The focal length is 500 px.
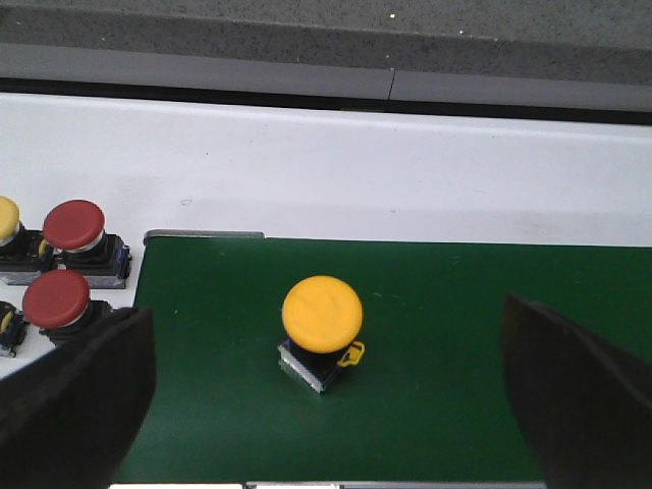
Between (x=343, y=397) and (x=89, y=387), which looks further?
(x=343, y=397)

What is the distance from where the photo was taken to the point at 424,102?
49.6 centimetres

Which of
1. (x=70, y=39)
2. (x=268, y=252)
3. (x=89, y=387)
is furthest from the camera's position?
(x=70, y=39)

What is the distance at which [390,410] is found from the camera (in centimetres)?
28.2

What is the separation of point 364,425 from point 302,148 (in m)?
0.27

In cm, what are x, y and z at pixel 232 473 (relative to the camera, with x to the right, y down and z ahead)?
(-4.9, 13.0, 26.1)

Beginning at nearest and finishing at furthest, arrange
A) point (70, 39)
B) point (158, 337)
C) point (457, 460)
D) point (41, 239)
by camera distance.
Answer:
1. point (457, 460)
2. point (158, 337)
3. point (41, 239)
4. point (70, 39)

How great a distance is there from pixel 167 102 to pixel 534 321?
18.02 inches

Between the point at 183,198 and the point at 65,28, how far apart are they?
0.17 m

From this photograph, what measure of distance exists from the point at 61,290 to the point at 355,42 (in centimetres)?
29.2

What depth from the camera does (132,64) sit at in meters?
0.46

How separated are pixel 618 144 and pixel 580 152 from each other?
43 mm

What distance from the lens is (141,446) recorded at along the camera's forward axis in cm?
26.6

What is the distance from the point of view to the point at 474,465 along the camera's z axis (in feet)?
0.89

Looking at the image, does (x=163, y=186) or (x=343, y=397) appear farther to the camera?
(x=163, y=186)

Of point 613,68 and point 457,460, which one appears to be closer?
point 457,460

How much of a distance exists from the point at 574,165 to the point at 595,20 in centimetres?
12.6

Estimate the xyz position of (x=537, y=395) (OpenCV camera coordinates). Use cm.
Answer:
(3.7, 3.1, 8.9)

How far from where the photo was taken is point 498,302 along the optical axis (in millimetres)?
321

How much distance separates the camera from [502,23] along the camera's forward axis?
1.390 feet

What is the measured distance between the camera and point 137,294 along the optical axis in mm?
313

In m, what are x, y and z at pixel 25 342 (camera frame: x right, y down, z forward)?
(-0.212, 0.085, 0.354)

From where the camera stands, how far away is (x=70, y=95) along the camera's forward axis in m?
0.49
